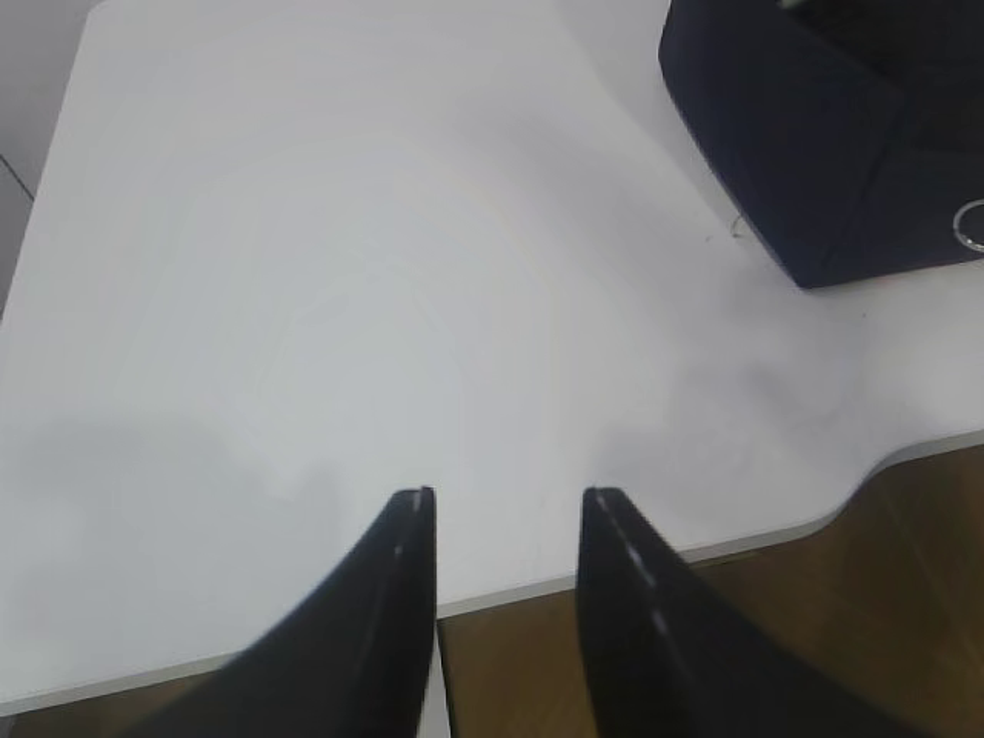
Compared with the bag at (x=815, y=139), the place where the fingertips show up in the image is lower.
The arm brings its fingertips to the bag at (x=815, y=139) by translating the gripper 14.7 cm right, 3.4 cm up and 26.6 cm forward.
